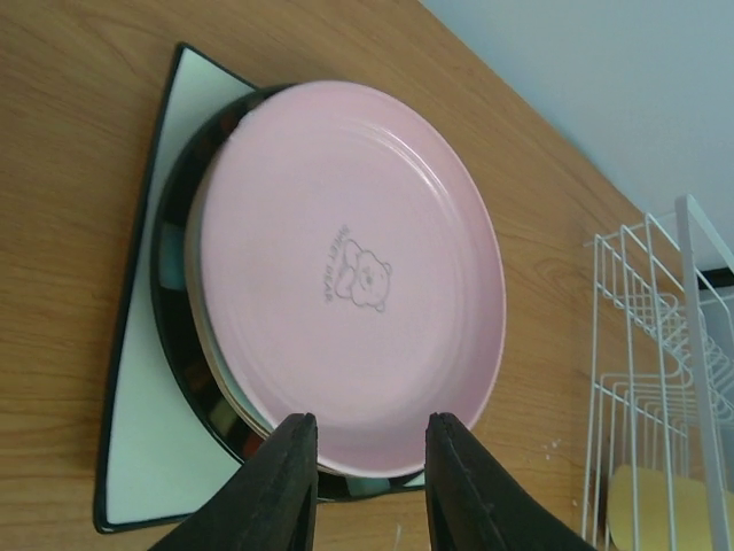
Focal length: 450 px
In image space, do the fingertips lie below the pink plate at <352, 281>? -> Yes.
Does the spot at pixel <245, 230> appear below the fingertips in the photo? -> No.
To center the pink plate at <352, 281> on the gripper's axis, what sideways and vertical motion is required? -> Left by 0.3 inches, down by 1.3 inches.
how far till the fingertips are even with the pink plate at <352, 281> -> About 5.8 inches.
